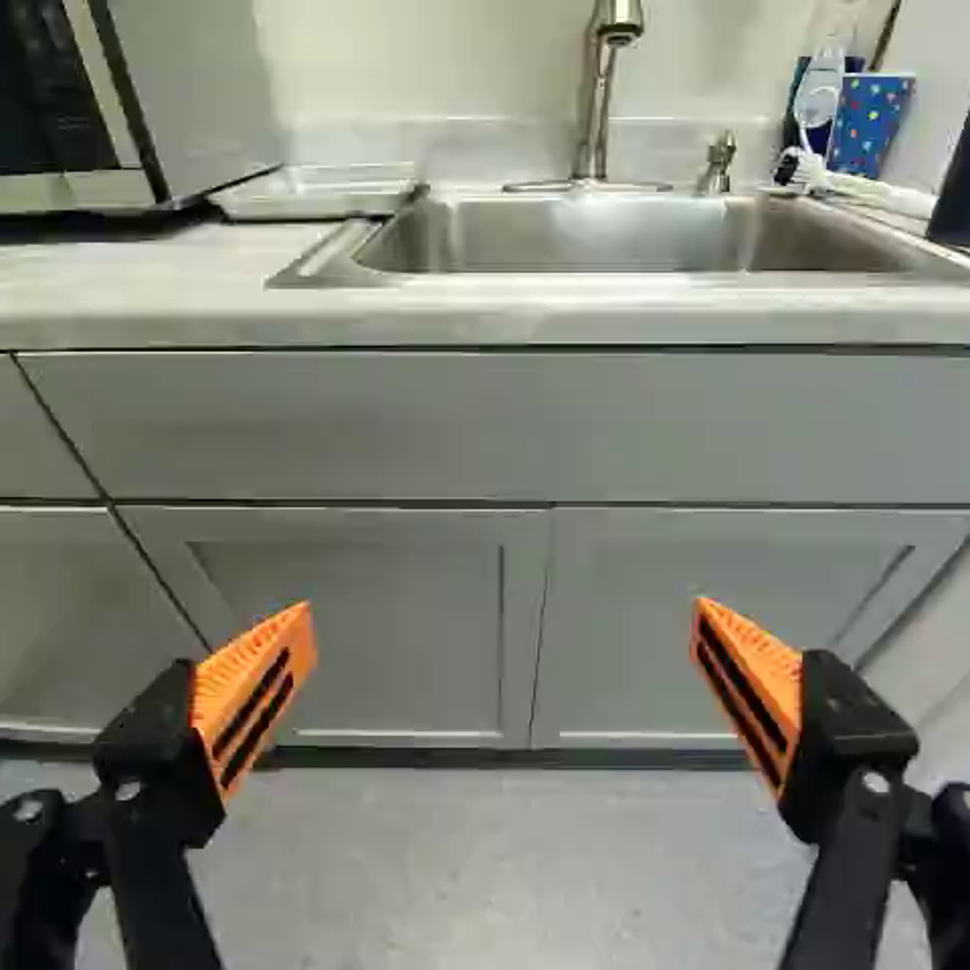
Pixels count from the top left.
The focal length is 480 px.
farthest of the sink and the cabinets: sink
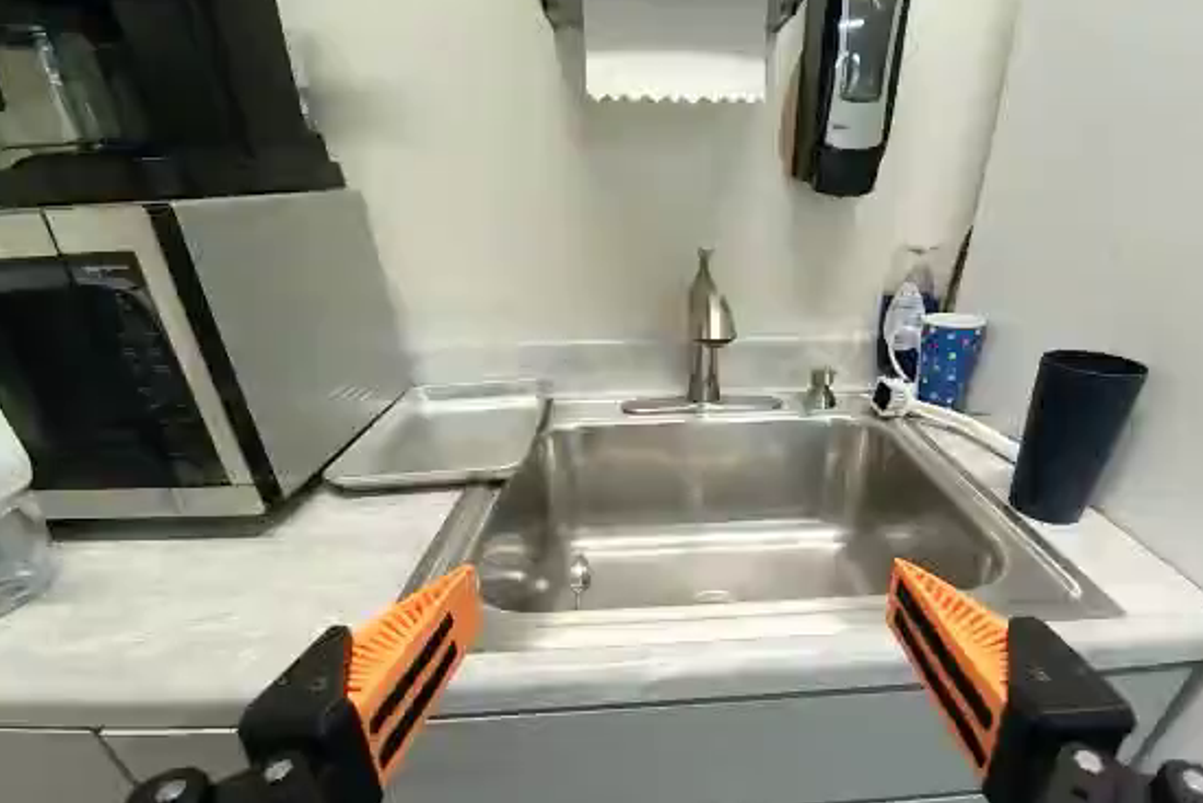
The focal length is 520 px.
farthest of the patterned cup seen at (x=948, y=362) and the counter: patterned cup
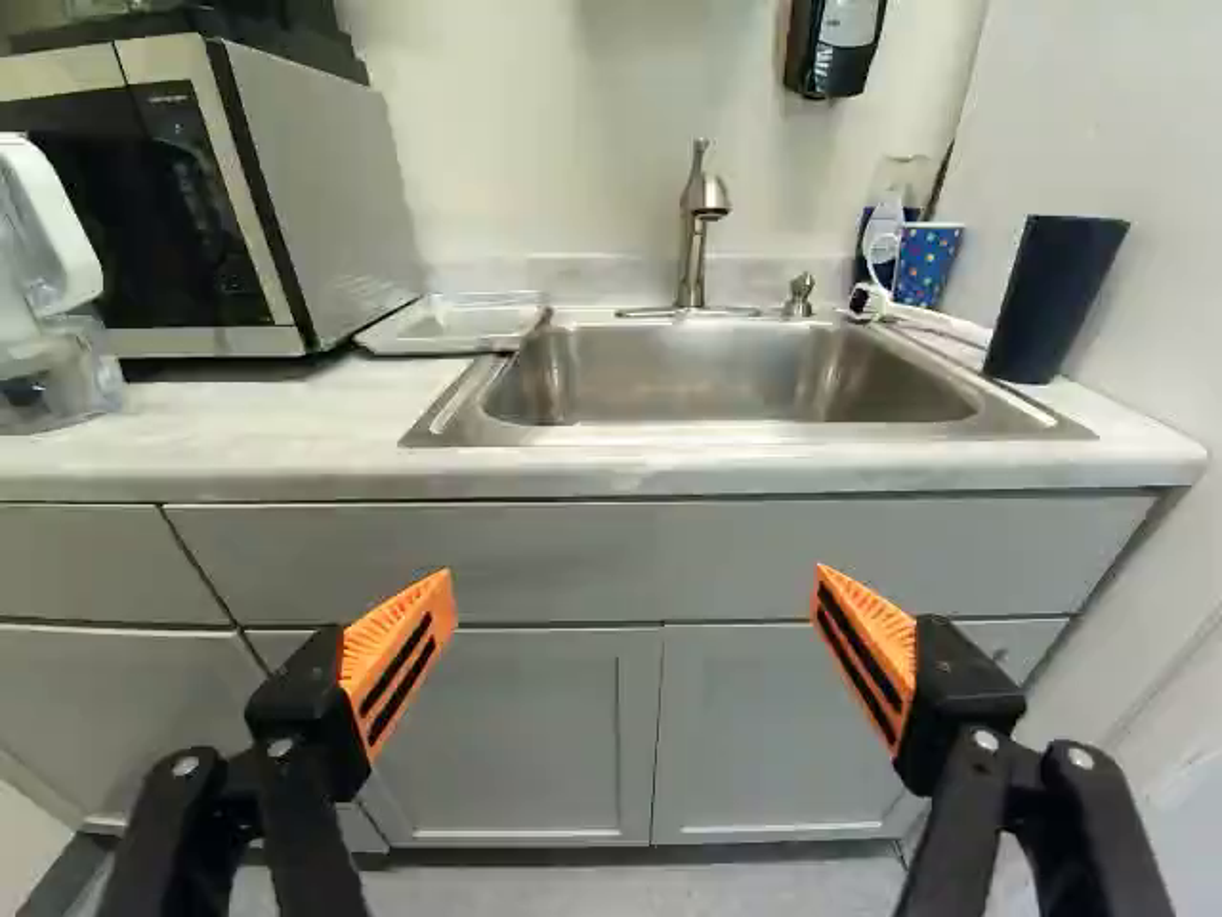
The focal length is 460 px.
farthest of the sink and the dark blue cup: sink
